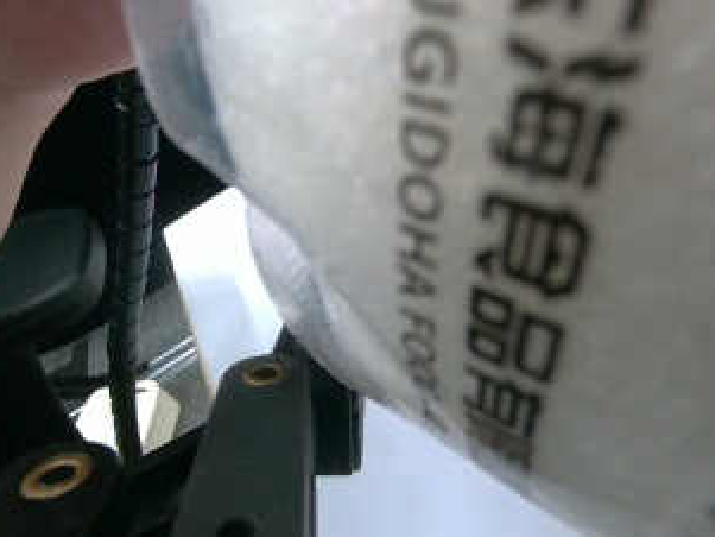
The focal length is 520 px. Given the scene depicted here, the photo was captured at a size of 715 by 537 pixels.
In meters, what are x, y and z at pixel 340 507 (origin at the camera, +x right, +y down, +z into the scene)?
(-0.006, 0.097, 0.211)

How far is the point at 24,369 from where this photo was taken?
0.907 feet

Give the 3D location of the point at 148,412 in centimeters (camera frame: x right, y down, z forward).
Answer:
(-42.6, 29.5, 109.4)

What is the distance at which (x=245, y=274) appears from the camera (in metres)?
0.325

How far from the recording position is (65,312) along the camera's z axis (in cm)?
23.1

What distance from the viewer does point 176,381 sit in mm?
1207

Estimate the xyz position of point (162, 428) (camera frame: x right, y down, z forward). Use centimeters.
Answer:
(-40.1, 33.3, 110.3)

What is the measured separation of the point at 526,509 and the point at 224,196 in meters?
0.292

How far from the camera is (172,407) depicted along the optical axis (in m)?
1.146

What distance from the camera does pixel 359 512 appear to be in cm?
20.7

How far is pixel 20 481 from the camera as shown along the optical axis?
0.074 m

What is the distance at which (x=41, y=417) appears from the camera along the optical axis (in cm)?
29.8

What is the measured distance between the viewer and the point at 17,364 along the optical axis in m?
0.271

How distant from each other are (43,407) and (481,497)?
0.797 feet
